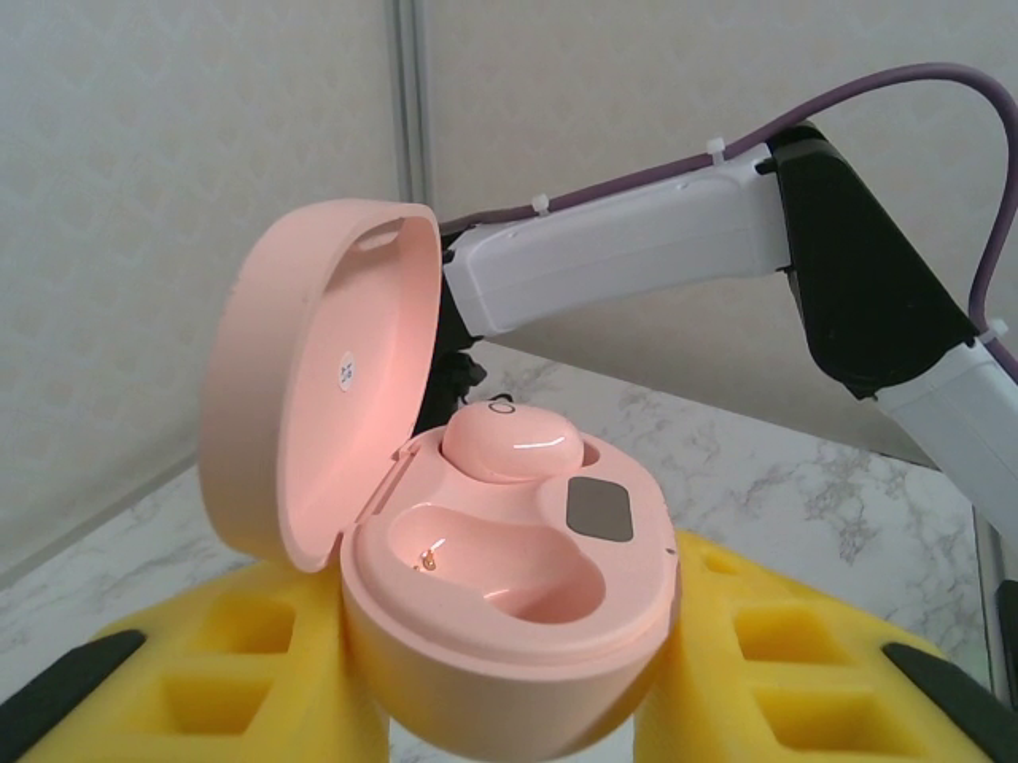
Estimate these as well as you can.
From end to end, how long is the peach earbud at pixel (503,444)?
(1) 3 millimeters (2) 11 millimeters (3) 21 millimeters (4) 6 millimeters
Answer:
3
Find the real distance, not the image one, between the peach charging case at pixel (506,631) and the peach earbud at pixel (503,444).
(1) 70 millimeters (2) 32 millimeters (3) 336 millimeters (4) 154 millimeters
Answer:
2
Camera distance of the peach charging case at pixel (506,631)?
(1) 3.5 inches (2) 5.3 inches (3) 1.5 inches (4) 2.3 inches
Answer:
4
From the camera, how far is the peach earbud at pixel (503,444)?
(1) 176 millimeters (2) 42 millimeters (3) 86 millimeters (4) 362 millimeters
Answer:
3
